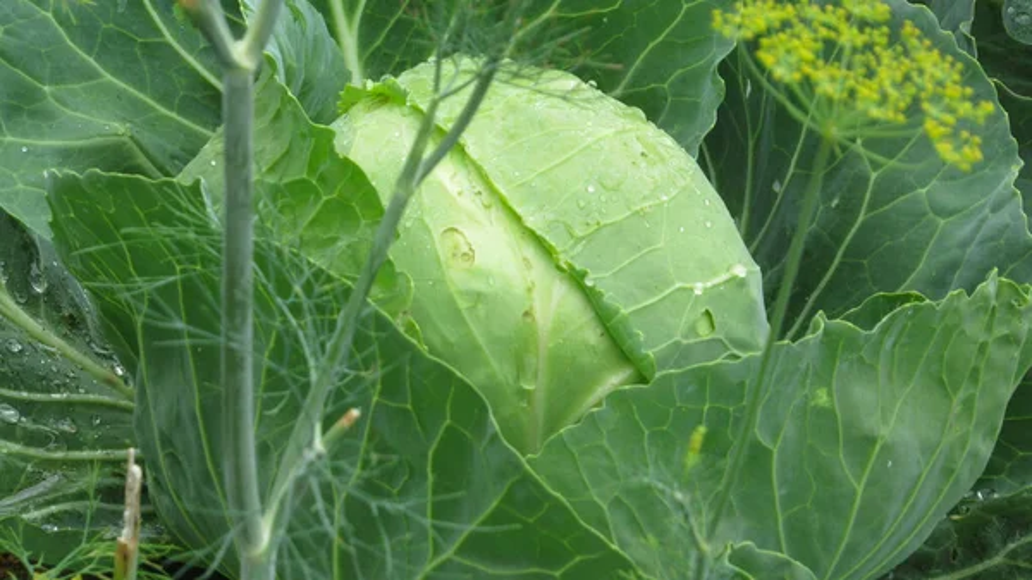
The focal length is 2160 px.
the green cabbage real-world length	20.0 cm
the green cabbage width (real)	13.6 cm
